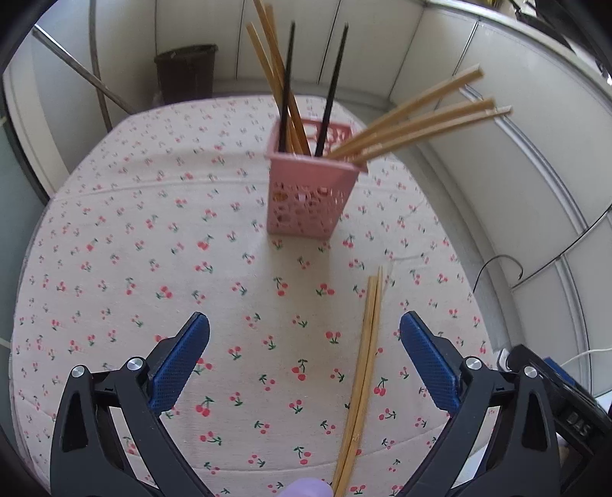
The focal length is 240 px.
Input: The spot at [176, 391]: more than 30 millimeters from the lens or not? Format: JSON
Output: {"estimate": true}
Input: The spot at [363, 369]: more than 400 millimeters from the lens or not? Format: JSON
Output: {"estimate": false}
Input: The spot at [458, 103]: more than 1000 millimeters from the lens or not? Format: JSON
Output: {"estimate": false}
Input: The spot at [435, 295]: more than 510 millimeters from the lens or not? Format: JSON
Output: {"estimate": false}
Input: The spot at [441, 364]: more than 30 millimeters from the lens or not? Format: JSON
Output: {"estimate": true}
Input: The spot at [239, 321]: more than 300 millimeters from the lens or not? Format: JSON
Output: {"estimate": false}
